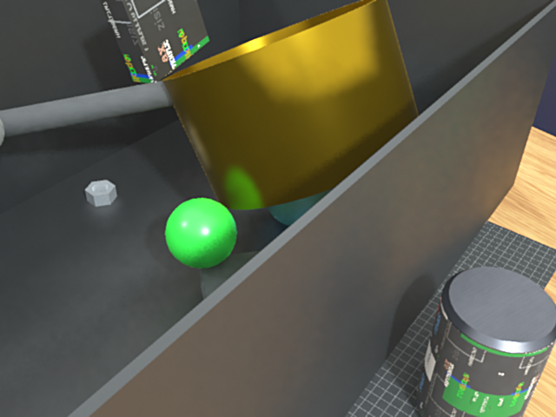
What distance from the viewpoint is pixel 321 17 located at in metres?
0.59

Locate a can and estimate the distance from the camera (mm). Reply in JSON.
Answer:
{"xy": [487, 345], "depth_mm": 352}

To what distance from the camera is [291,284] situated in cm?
26.8

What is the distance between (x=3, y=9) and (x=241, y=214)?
282mm

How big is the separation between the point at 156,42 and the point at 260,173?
0.486ft

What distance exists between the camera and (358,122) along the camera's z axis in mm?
450

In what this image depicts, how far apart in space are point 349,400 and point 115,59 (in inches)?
17.16

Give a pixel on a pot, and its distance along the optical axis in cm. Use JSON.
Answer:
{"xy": [271, 106], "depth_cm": 43.8}

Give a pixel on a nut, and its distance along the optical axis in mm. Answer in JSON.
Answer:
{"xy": [101, 193], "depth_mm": 621}

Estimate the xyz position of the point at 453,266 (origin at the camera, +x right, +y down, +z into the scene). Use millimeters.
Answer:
(166, 54, 566)

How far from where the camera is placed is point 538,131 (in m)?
0.79

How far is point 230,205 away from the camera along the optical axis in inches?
19.90

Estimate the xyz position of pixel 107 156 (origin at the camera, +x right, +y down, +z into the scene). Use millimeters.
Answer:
(-195, -59, 701)

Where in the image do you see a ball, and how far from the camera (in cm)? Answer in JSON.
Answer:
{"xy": [201, 233], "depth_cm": 46.8}

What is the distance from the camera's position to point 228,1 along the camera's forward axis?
0.77 meters

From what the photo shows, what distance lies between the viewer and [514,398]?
37.6cm

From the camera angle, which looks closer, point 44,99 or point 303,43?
point 303,43

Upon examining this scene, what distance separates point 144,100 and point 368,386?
0.947 ft

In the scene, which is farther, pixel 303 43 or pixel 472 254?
pixel 472 254

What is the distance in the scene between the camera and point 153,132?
748 millimetres

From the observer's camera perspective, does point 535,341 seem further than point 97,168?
No
